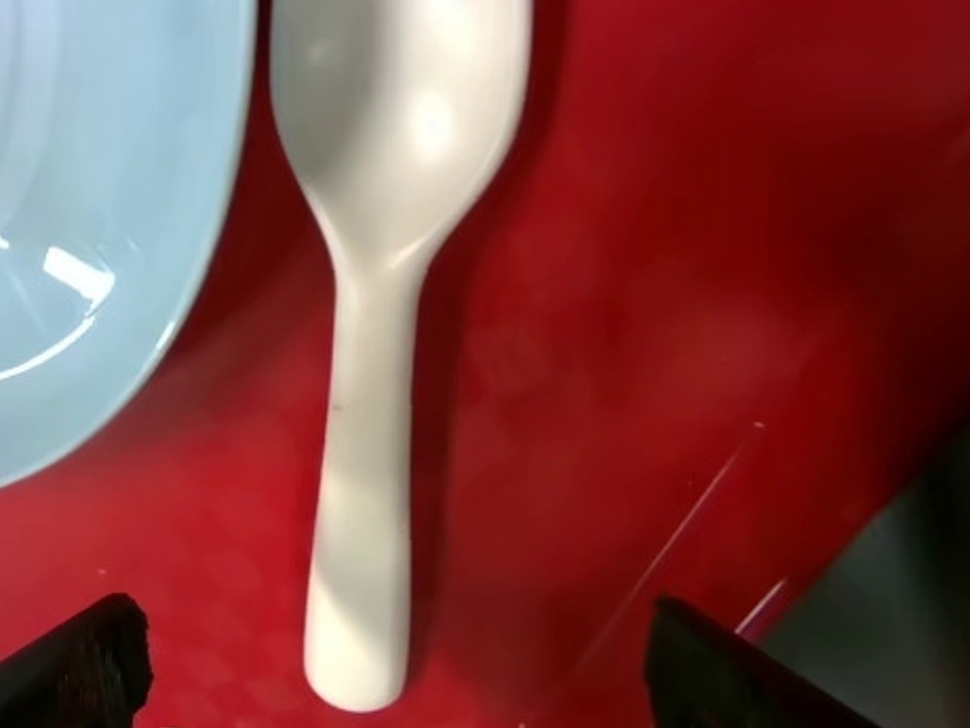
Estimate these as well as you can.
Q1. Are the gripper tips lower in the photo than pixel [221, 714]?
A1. No.

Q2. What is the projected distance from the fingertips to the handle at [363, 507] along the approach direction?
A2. Estimated 0.029 meters.

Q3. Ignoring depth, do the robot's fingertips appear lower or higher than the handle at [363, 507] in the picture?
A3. The robot's fingertips are lower in the picture.

